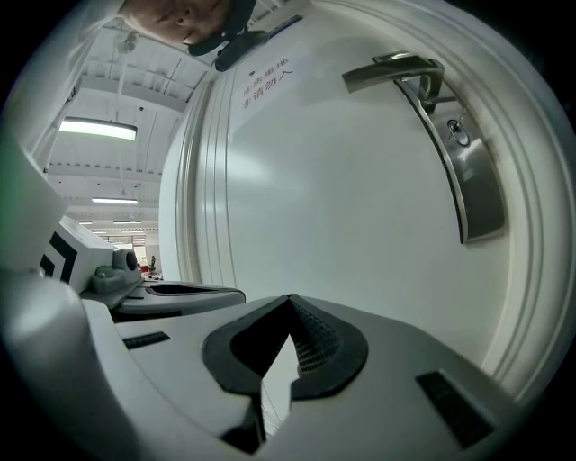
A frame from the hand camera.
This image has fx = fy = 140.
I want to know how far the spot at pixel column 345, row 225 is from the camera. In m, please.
0.176 m
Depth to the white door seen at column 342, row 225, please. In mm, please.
178 mm
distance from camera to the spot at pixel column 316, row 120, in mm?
198 mm
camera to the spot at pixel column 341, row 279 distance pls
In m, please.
0.173 m
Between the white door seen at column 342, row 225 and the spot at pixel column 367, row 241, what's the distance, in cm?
4.0 cm
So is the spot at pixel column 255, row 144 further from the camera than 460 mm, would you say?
nope
